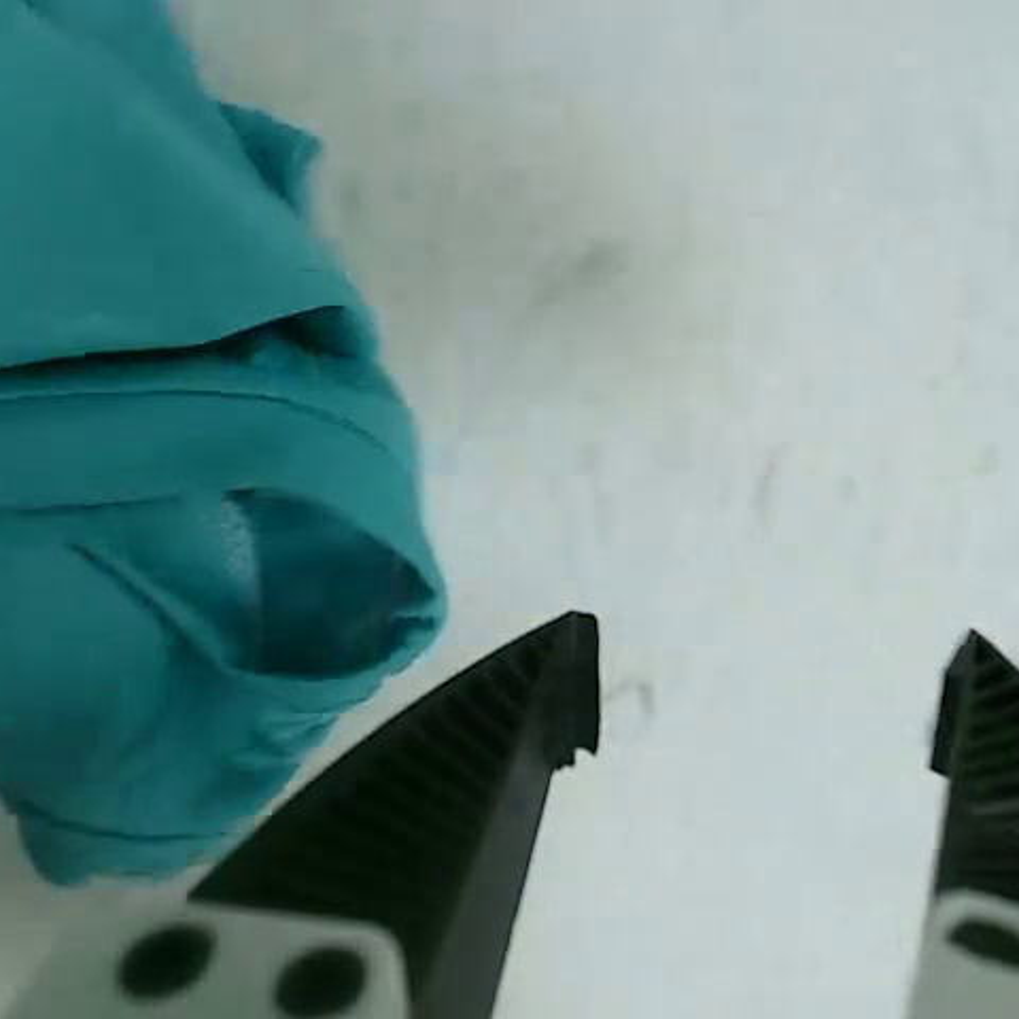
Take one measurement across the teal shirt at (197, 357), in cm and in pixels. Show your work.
True span ~ 14.8 cm
Endpoints: (197, 79), (197, 858)
Apparent span = 858 - 79 = 779 px
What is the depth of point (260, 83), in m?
0.191
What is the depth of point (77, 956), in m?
0.070
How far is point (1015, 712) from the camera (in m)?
0.110
